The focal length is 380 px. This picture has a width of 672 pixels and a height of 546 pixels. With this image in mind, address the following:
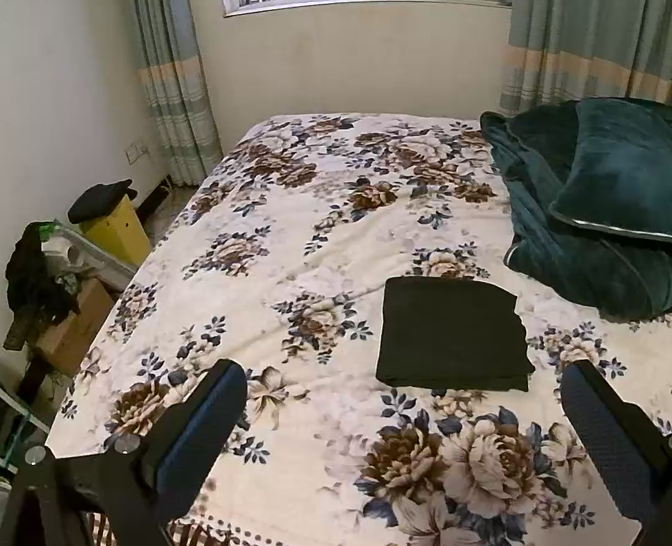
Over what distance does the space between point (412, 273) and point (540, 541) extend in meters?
0.616

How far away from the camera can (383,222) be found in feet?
3.168

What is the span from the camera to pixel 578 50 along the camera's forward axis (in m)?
1.077

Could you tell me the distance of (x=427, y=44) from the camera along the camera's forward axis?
1.305 meters

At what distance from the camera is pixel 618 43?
3.208 feet

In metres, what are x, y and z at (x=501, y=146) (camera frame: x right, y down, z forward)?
(0.511, -0.398, 1.071)

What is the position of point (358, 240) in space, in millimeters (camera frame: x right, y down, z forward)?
(55, -80, 931)

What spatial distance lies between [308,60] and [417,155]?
0.732 m

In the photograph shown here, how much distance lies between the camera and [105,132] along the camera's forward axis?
1.498 metres

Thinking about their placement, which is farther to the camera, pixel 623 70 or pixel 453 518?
pixel 623 70

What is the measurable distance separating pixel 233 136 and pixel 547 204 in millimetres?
1546

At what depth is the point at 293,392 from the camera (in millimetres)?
676

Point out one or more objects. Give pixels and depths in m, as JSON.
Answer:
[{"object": "dark green blanket", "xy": [636, 262], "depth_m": 0.614}, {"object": "dark garment", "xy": [452, 333], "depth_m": 0.729}, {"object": "yellow bin", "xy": [115, 225], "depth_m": 1.367}, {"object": "floral bedspread", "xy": [335, 225], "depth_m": 0.981}, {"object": "green pillow", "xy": [629, 181], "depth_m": 0.635}]

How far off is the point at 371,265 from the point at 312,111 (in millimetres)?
1062

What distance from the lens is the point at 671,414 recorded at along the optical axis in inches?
19.73

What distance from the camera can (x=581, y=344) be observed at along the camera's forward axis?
0.661m

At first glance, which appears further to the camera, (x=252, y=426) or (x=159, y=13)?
(x=159, y=13)

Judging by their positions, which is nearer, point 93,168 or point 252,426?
point 252,426
